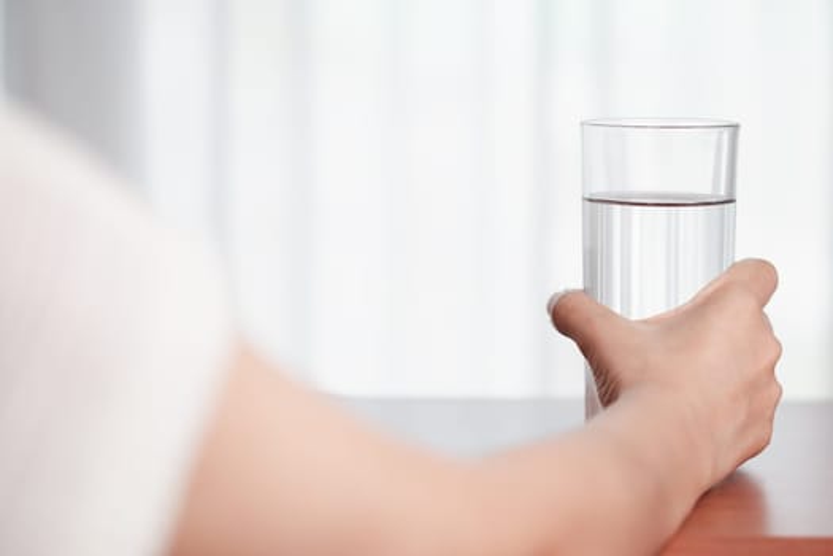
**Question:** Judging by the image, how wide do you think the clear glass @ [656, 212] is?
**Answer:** 6.5 centimeters.

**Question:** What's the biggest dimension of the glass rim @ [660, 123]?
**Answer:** 6.8 centimeters.

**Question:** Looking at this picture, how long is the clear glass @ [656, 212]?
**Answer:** 13.2 centimeters.

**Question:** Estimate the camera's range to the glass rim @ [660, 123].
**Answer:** 100.0 centimeters.

